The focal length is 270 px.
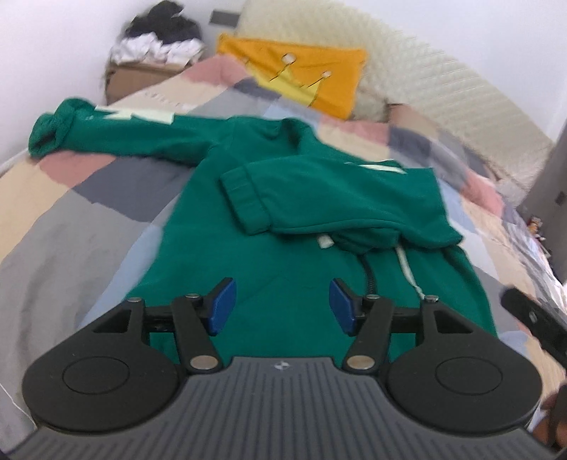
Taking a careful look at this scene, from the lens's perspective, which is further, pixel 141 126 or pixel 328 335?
pixel 141 126

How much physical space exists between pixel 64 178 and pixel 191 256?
0.258 m

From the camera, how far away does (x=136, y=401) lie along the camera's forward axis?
0.041 metres

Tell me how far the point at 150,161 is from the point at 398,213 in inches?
16.73

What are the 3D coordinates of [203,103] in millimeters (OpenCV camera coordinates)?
(-213, -320, 645)

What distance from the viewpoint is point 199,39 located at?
1.063 meters

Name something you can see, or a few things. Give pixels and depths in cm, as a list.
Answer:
- cardboard box (138,76): 87.4 cm
- green hooded sweatshirt (283,255): 30.8 cm
- orange crown cushion (305,78): 90.4 cm

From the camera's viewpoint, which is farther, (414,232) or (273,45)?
(273,45)

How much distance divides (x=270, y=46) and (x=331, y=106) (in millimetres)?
368

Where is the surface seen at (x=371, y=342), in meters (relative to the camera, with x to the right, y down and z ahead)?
(0.026, 0.035, 0.069)

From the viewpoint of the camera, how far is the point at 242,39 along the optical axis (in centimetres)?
93.2

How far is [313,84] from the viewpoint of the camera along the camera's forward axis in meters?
0.903

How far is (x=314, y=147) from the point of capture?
1.629ft

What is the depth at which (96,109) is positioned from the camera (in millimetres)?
415

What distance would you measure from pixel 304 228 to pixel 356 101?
946 millimetres

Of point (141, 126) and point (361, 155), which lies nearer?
point (141, 126)

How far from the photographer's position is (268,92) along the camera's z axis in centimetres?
83.8

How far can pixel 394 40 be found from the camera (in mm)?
873
